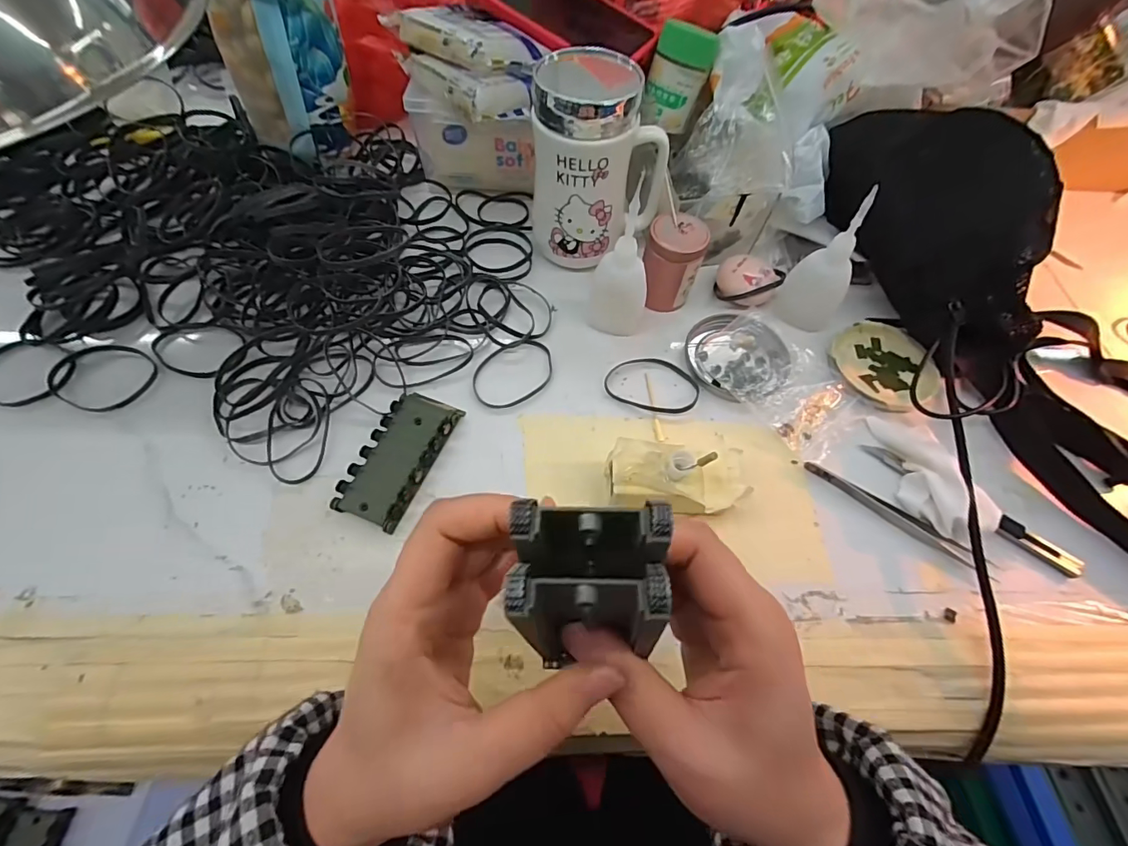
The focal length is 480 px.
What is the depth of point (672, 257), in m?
0.360
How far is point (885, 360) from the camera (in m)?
0.366
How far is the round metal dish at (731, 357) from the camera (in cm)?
37.0
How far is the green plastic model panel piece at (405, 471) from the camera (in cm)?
31.7
